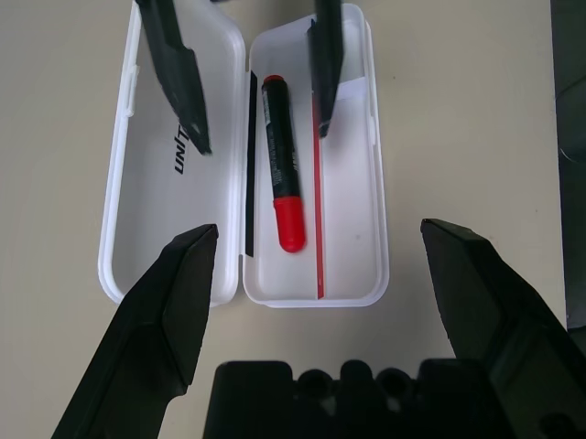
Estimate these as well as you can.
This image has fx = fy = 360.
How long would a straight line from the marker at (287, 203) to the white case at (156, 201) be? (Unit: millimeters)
They're about 76 mm apart.
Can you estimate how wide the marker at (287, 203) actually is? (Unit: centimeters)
Just about 1.6 cm.
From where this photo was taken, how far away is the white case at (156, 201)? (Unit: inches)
Estimated at 7.2 in.
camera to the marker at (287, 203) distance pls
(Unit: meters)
It's roughly 0.219 m from the lens.
